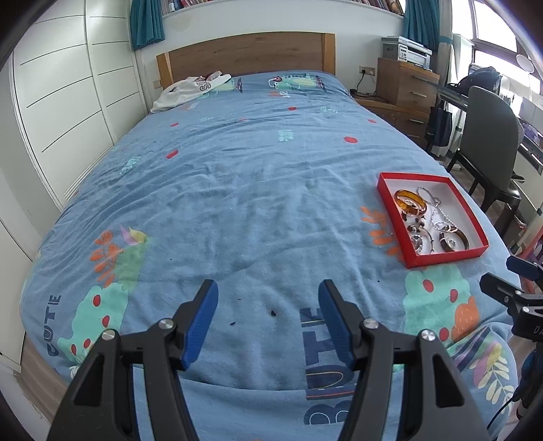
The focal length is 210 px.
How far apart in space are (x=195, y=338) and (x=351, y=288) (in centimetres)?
23.6

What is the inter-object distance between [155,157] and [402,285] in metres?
0.710

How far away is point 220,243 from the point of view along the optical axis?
1.084 feet

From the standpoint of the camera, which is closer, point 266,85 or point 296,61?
point 266,85

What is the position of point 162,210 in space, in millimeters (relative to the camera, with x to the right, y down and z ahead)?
(-222, -38, 392)

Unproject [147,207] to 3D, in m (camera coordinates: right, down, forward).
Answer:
(-0.264, -0.047, 0.399)

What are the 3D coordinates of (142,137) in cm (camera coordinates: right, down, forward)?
(-58.7, -42.1, 76.8)

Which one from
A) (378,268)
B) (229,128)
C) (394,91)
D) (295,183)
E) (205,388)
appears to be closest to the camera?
(205,388)

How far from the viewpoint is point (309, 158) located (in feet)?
1.575

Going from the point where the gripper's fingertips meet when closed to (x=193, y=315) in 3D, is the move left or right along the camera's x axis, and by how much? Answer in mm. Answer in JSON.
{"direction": "left", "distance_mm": 32}

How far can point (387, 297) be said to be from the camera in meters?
0.243

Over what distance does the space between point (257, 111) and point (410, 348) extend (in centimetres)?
92.9

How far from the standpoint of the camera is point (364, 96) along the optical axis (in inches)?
56.69

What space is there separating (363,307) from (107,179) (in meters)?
0.788

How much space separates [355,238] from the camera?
0.309 metres

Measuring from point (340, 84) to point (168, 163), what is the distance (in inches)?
54.78

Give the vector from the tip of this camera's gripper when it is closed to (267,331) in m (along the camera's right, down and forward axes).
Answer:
(-0.002, 0.091, 0.103)

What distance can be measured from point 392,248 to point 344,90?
141.0cm

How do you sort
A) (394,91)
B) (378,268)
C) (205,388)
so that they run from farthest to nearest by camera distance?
(394,91) → (378,268) → (205,388)

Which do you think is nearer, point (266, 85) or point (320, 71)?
point (266, 85)

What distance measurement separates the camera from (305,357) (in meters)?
0.212

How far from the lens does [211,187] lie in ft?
1.395

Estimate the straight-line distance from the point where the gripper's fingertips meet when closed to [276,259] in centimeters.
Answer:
17.0

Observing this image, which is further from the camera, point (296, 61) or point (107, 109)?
point (296, 61)

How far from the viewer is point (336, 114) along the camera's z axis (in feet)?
2.503

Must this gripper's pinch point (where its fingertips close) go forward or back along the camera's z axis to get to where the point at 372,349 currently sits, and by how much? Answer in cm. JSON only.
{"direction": "back", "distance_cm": 7.1}

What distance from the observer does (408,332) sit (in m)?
0.206
